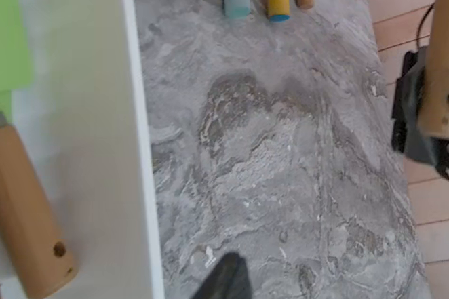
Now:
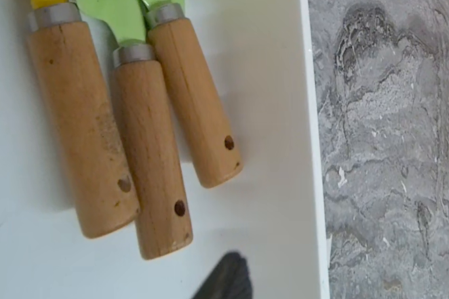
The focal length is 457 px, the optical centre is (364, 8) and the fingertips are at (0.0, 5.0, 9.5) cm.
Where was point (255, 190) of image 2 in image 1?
[91, 295]
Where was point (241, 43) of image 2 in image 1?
[78, 140]
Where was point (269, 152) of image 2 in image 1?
[108, 252]
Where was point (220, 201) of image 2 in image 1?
out of view
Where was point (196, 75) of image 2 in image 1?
[19, 185]
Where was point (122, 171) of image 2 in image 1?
out of view
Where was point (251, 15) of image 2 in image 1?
[86, 111]
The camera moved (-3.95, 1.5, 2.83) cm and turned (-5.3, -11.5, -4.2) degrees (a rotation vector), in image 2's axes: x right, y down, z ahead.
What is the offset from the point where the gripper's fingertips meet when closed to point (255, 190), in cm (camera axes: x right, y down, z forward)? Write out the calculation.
In image 1: (91, 295)
Lens distortion: small
Corrected for the turn = (91, 295) rotated by (5.3, 11.5, 4.2) degrees = (197, 202)
Parallax in x = 197 - 255 = -58 px
Pixels from centre = 197 - 364 = -167 px
Depth = (focal length * move right - pixels from centre * move ahead) / parallax = (457 * (-3.95) - (-167) * 2.83) / (-58) = (-1805.15 - (-472.61)) / (-58) = -1332.54 / (-58) = 23.0 cm
Right of the camera ~ -5.5 cm
Down from the camera ~ 8.6 cm
Offset = (right, down, depth) - fingertips = (-5.5, 8.6, 23.0) - (0.0, 5.0, 9.5) = (-5.5, 3.6, 13.5) cm
Would closing now pinch that exact spot? no
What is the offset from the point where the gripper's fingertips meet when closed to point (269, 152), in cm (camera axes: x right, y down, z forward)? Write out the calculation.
In image 1: (108, 252)
Lens distortion: small
Corrected for the turn = (108, 252) rotated by (5.3, 11.5, 4.2) degrees = (212, 169)
Parallax in x = 212 - 269 = -57 px
Pixels from centre = 212 - 364 = -152 px
Depth = (focal length * move right - pixels from centre * move ahead) / parallax = (457 * (-3.95) - (-152) * 2.83) / (-57) = (-1805.15 - (-430.16)) / (-57) = -1374.99 / (-57) = 24.1 cm
Right of the camera ~ -5.0 cm
Down from the camera ~ 7.1 cm
Offset = (right, down, depth) - fingertips = (-5.0, 7.1, 24.1) - (0.0, 5.0, 9.5) = (-5.0, 2.1, 14.6) cm
Would closing now pinch that exact spot? no
